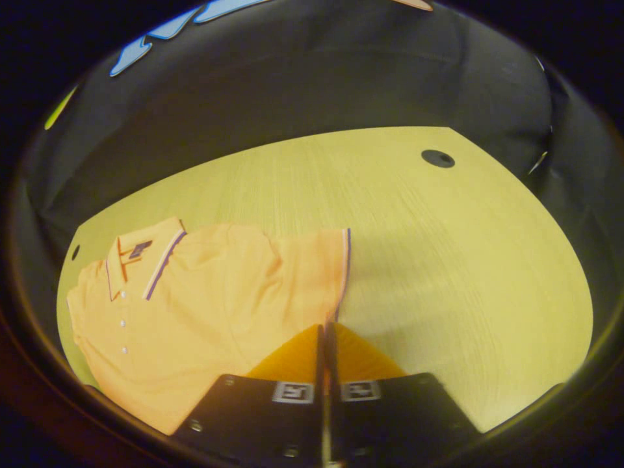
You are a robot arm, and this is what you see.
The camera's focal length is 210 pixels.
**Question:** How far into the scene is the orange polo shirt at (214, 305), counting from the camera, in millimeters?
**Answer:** 165 mm.

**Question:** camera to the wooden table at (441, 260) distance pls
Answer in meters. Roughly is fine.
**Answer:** Roughly 0.15 m.

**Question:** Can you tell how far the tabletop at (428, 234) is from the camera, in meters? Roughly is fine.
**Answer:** It's 0.17 m away.

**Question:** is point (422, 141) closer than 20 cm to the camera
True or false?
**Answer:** False

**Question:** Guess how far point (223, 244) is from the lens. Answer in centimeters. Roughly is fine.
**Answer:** Maybe 21 cm.

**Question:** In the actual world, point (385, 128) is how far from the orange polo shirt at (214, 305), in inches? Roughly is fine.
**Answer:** My estimate is 17 in.

